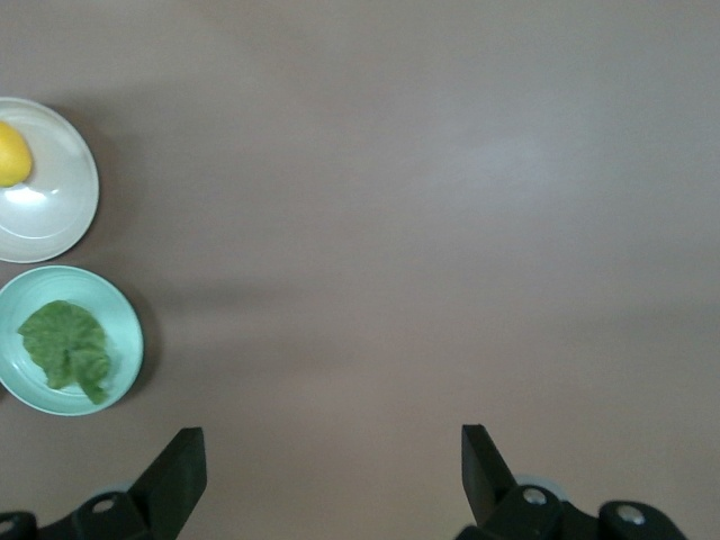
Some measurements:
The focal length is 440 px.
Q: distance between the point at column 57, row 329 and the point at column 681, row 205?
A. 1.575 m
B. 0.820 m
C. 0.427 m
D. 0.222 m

B.

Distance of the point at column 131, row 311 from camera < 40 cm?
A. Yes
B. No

B.

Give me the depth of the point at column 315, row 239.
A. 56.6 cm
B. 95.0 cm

A.

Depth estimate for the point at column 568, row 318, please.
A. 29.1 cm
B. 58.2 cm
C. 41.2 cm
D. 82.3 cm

B.

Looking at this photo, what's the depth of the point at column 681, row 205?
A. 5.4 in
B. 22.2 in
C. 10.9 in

B.

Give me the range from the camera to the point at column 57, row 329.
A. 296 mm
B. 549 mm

B.

